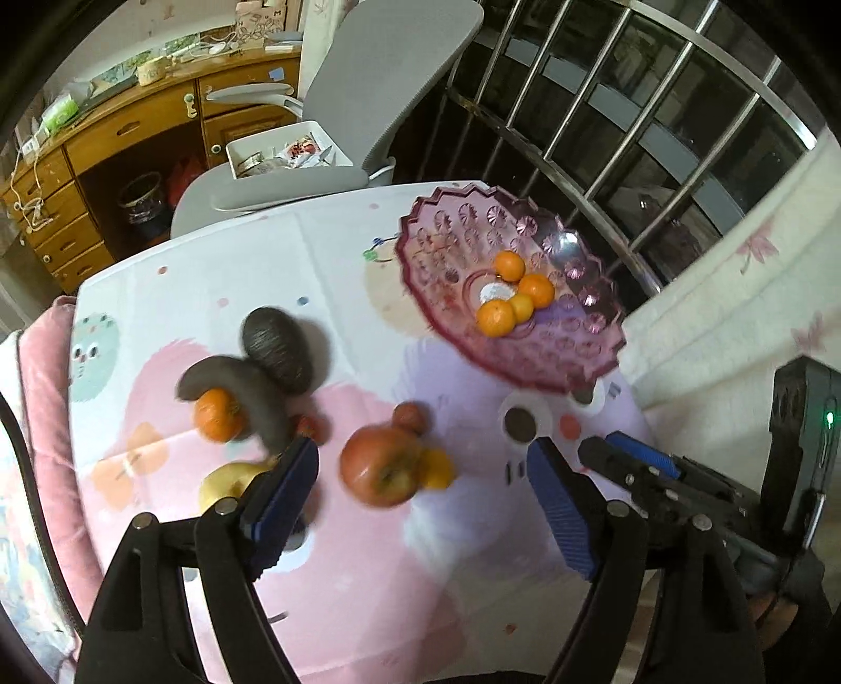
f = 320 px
Q1. Tapping the avocado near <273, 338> on its left side as the camera sees it: will that move the avocado away from the tangerine near <535, 285>?
A: yes
B: no
A1. B

Q2. With the camera turned upside down around its lens axis, which side of the tangerine near <535, 285> would the red apple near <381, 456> be on, left or right?
A: right
B: left
A2. A

Q3. Suppose a haze effect is added that grows stronger toward the bottom of the picture; which of the avocado or the red apple looks hazier?
A: the avocado
B: the red apple
A3. B

Q4. If I pad the canvas so the avocado ends up centred, which side needs the extra padding, right or left?
A: right
B: left
A4. B

Q5. If this were one lens of a stereo pair, which would show the larger disparity between left and right images: the tangerine near <535, 285> or the red apple?
A: the red apple
B: the tangerine
A5. A

